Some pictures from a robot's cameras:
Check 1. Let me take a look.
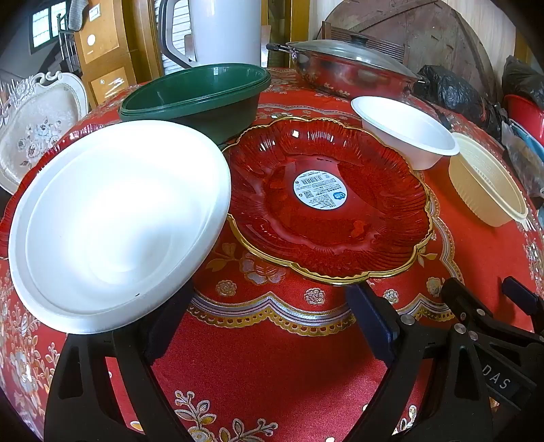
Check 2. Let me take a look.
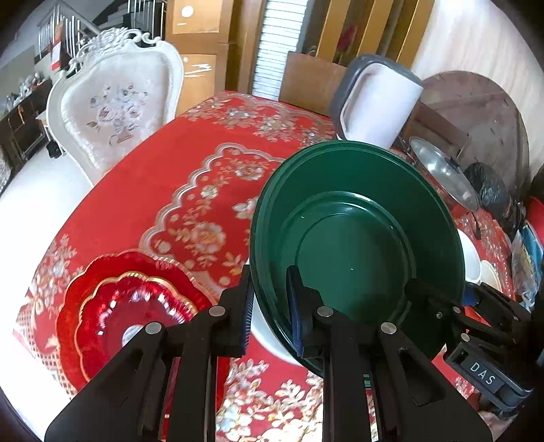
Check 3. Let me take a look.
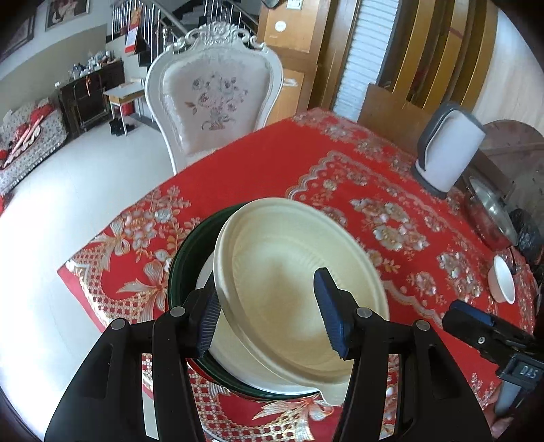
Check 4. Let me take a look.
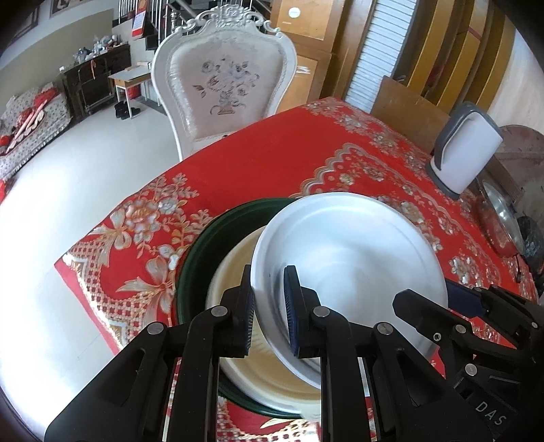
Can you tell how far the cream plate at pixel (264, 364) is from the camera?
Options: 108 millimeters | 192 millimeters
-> 108 millimeters
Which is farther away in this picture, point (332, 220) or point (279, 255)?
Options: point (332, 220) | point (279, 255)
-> point (332, 220)
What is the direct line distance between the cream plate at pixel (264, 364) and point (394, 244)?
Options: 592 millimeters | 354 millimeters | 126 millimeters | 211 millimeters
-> 126 millimeters
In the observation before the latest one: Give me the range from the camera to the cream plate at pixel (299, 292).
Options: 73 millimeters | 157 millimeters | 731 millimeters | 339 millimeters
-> 157 millimeters
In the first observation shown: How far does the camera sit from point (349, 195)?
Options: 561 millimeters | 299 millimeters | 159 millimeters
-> 159 millimeters
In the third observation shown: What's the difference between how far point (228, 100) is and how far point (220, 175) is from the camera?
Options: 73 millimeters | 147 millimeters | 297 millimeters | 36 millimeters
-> 297 millimeters
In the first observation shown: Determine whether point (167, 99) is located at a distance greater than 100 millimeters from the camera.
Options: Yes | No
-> Yes
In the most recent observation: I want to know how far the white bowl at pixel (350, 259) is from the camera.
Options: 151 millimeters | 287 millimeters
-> 151 millimeters
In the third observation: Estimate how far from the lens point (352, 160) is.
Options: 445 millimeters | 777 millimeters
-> 445 millimeters
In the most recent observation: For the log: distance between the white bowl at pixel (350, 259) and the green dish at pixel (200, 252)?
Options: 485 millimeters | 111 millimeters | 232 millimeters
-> 111 millimeters
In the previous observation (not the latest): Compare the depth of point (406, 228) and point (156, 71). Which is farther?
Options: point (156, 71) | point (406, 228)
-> point (156, 71)
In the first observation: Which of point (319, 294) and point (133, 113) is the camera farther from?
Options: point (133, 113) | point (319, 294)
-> point (133, 113)
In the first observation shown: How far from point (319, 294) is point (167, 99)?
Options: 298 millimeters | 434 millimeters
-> 298 millimeters
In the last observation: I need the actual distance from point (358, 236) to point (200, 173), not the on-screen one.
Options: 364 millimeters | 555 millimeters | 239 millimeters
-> 239 millimeters
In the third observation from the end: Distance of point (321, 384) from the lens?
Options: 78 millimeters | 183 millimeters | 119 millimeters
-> 183 millimeters
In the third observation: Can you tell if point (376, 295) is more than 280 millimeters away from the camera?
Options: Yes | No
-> No
